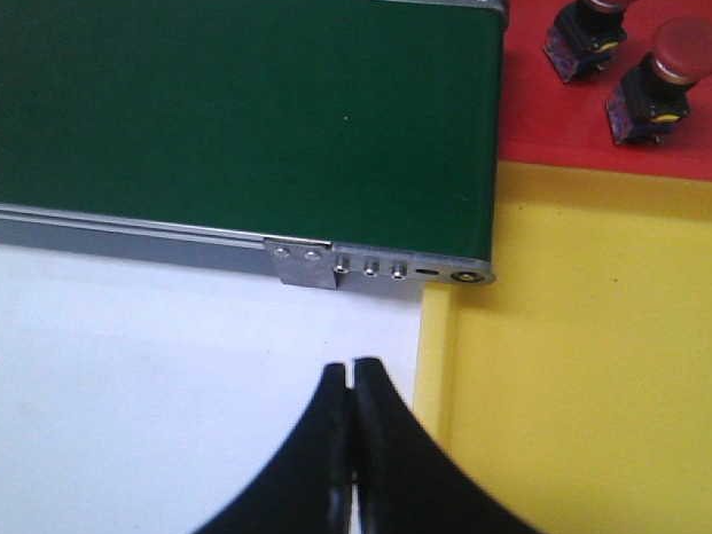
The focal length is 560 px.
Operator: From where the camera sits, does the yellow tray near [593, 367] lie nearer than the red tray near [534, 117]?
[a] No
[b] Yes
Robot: [b] Yes
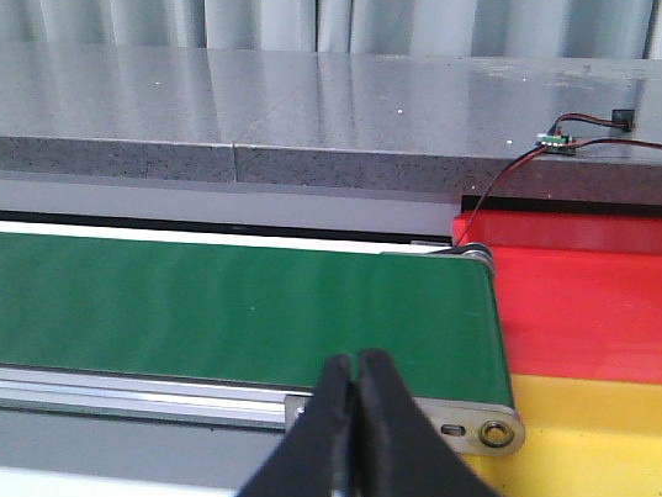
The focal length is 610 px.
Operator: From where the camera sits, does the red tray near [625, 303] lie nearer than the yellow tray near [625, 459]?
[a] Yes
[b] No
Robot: [b] No
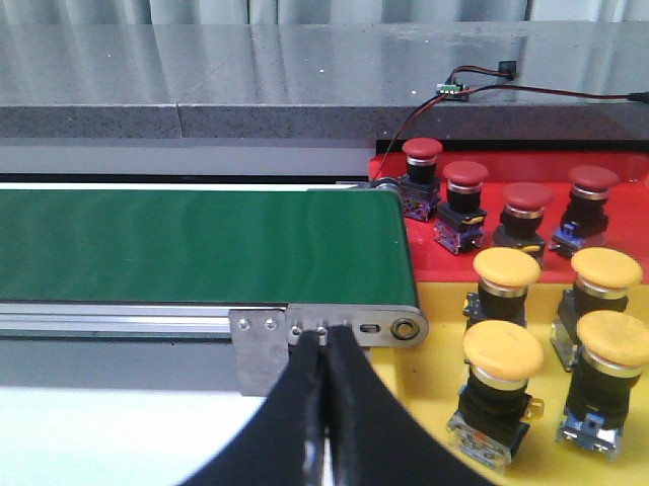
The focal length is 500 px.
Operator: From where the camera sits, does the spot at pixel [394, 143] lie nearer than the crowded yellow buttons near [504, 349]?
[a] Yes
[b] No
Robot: [b] No
